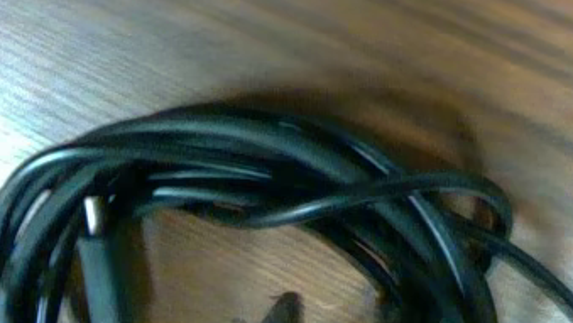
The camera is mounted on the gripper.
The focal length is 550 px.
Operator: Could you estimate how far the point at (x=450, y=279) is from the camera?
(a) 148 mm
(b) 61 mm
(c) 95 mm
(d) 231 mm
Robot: (c)
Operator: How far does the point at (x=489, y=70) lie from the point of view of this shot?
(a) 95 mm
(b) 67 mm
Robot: (a)
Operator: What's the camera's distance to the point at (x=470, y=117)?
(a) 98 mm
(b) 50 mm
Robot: (a)
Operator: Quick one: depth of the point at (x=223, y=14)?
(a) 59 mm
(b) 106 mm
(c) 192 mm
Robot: (b)
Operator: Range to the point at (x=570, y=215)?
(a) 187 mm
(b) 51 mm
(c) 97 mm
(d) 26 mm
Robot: (c)
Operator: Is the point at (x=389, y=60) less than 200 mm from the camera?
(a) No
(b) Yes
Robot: (b)
